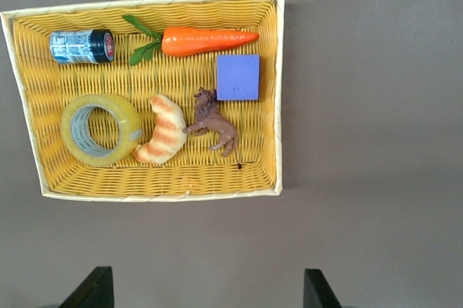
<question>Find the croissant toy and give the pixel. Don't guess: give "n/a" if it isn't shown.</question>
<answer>(x=161, y=130)</answer>
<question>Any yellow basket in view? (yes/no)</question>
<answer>yes</answer>
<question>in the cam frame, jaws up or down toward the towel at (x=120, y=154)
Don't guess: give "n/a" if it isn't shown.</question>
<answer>n/a</answer>
